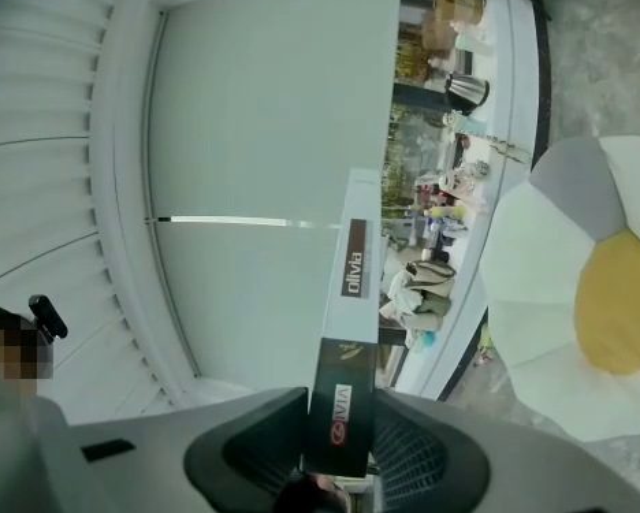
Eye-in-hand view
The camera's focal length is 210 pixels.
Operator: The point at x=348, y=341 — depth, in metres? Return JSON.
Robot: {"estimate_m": 0.11}
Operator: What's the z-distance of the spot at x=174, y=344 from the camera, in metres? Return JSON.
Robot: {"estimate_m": 1.78}
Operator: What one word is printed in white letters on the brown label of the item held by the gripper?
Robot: olivia
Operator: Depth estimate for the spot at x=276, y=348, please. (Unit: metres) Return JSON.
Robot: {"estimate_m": 1.63}
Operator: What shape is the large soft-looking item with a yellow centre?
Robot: It is shaped like a flower with wide petals.
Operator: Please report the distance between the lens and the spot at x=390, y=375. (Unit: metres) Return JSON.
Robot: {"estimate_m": 1.71}
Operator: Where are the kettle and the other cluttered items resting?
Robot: They are on a white ledge beside a window.
